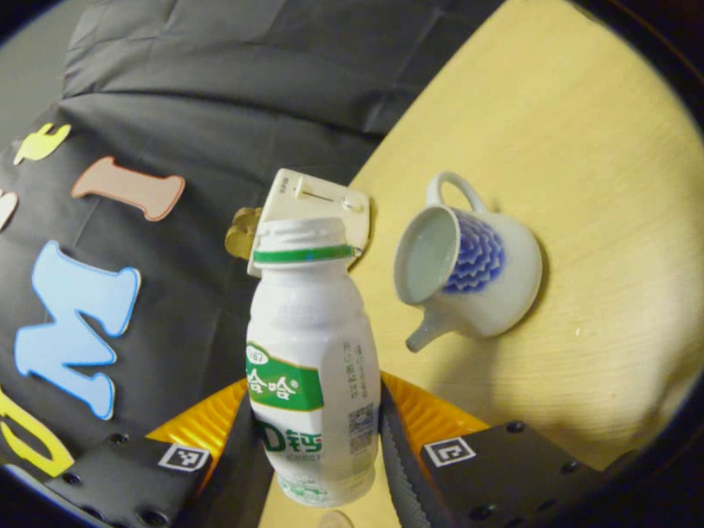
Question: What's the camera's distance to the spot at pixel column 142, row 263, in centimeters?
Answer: The camera is 49.5 centimeters from the spot at pixel column 142, row 263.

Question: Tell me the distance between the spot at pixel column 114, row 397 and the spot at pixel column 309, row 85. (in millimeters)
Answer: I get 1019 millimeters.

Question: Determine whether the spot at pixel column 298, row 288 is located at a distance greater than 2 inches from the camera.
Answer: yes

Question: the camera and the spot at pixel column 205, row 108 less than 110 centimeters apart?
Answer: yes

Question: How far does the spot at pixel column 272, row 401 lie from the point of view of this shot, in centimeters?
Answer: About 8.5 centimeters.

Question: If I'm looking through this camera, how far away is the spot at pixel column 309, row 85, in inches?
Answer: Looks like 25.0 inches.

